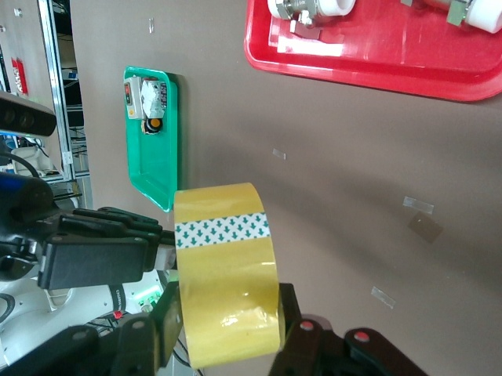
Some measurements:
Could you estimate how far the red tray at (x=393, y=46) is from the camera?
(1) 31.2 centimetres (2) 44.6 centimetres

(1)

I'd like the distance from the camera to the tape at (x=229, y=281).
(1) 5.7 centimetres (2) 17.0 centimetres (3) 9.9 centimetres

(2)

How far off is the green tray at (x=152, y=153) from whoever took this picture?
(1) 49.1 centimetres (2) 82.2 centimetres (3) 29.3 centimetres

(2)

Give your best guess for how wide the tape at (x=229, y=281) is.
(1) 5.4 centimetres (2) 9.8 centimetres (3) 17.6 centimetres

(1)

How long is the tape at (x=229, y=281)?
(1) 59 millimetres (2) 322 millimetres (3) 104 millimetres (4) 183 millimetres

(3)

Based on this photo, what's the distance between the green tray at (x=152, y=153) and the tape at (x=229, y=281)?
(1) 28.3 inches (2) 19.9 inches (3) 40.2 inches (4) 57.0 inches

(1)

